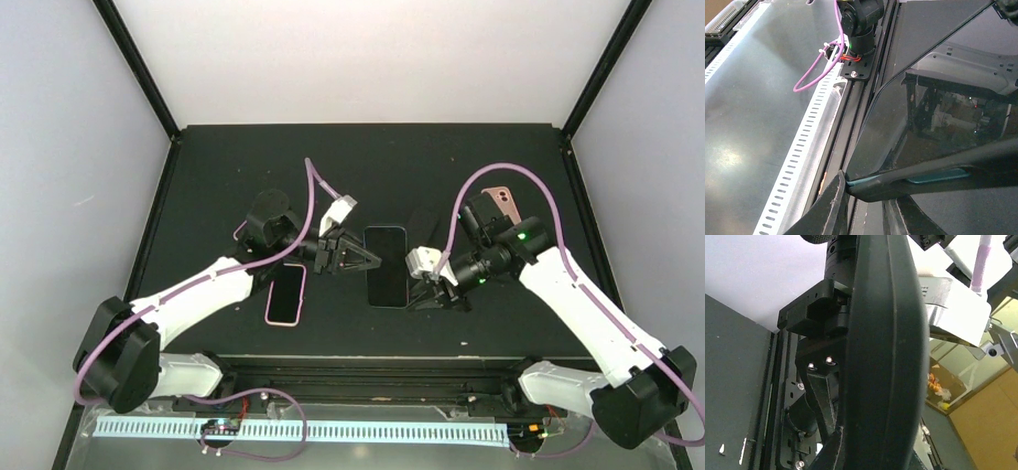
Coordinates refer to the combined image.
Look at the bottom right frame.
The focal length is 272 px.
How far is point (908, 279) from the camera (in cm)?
5.5
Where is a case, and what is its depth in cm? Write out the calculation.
Position in the image: (882, 342)
Edges: (845, 362), (926, 371)
Apparent size = sqrt((926 - 845)**2 + (371 - 362)**2) = 81 px
True size ~ 1.5 cm
Depth = focal length * true size / apparent size = 272 * 1.5 / 81 = 5.0 cm
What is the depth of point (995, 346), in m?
0.83
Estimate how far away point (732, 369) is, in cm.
48.3
